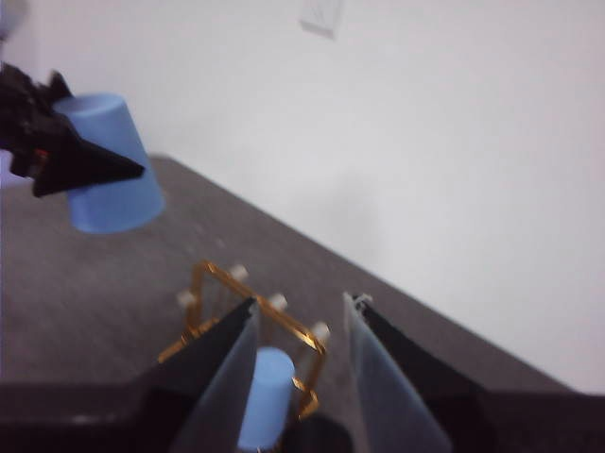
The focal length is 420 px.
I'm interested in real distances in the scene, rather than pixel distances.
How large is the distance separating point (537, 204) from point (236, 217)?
0.634m

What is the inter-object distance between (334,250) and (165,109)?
1.881 ft

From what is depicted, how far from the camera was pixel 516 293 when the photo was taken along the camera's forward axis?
827 millimetres

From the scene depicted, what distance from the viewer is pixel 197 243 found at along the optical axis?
2.948 feet

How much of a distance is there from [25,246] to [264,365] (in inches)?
21.20

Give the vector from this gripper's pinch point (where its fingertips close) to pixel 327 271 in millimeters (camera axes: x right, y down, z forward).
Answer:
(39, 76, 804)

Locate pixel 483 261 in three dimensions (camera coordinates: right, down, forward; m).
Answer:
(0.341, 0.072, 0.840)

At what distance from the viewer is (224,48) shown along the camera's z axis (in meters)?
0.958

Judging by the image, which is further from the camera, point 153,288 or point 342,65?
point 342,65

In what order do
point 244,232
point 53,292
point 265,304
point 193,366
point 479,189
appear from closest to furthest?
point 193,366 < point 265,304 < point 53,292 < point 479,189 < point 244,232

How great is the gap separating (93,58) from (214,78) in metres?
0.425

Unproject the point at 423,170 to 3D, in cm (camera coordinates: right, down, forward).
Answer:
(22.1, -10.8, 83.6)

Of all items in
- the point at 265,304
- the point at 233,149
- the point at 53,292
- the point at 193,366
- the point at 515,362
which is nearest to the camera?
the point at 193,366

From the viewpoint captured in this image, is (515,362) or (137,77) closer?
(515,362)

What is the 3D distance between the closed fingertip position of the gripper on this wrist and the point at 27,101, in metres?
0.297

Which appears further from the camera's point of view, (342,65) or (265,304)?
(342,65)

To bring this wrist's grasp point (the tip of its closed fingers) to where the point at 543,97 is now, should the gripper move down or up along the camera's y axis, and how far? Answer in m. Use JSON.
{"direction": "up", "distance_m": 0.231}

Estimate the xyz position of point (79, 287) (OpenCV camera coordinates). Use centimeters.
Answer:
(-38.9, 10.6, 72.5)

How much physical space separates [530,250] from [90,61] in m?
1.202

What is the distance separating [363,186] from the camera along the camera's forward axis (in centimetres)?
91.5

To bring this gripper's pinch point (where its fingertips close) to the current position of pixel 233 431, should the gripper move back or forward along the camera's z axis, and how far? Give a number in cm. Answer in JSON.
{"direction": "back", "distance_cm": 3.1}

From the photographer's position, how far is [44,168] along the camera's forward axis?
0.330m

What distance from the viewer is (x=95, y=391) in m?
0.057

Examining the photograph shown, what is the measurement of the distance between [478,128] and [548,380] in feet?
1.660

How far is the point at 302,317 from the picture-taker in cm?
80.2

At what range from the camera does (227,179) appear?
1.100 meters

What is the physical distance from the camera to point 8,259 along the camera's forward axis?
73.6 centimetres
